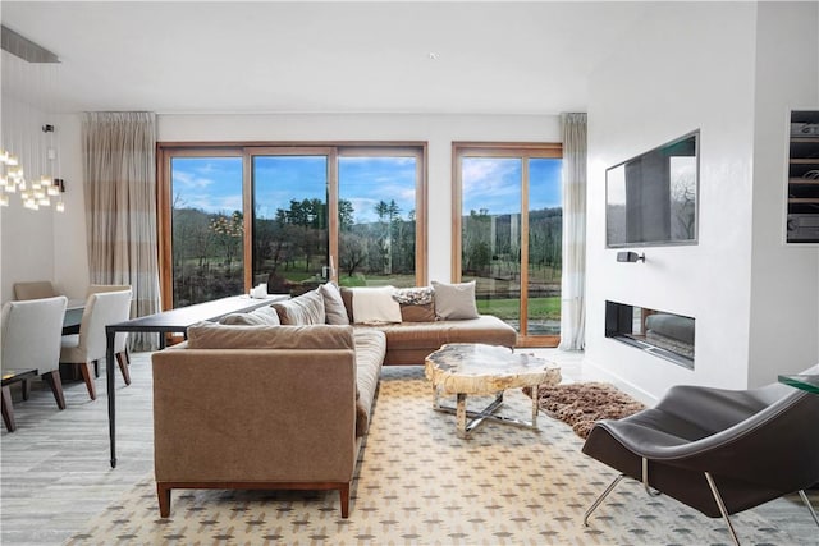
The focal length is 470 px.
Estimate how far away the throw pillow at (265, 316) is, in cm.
275.5
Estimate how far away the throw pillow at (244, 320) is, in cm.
237.5
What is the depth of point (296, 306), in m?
3.518
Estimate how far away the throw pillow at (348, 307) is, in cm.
495.3
